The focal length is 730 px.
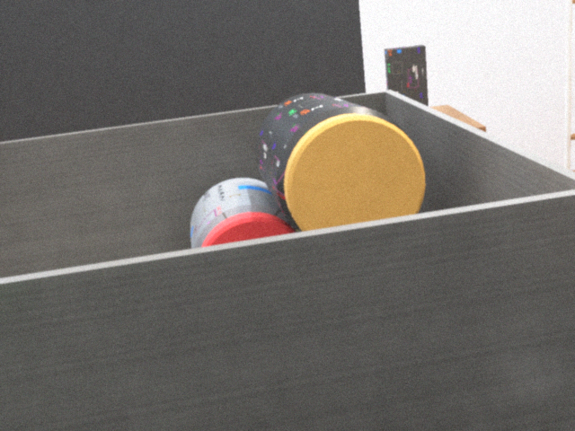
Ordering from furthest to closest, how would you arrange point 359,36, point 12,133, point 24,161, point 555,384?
point 359,36, point 12,133, point 24,161, point 555,384

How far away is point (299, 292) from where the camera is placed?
27.2cm

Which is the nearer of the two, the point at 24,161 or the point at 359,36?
the point at 24,161

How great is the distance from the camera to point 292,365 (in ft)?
0.92

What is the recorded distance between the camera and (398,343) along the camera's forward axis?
11.21 inches

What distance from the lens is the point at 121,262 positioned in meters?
0.26

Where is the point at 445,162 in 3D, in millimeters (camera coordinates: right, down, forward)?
(97, -33, 446)

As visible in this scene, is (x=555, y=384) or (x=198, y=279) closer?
(x=198, y=279)

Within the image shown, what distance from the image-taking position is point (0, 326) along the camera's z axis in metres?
0.26

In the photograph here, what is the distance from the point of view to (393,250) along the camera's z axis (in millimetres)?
273

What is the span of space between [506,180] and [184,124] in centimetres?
26.3

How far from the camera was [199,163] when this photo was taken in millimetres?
551

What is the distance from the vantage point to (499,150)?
1.191 feet

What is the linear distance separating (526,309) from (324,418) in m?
0.09

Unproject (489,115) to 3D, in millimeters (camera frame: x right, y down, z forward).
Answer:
(973, -483, 3503)

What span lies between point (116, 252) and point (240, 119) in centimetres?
14.1

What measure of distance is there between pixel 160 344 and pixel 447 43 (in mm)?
3327
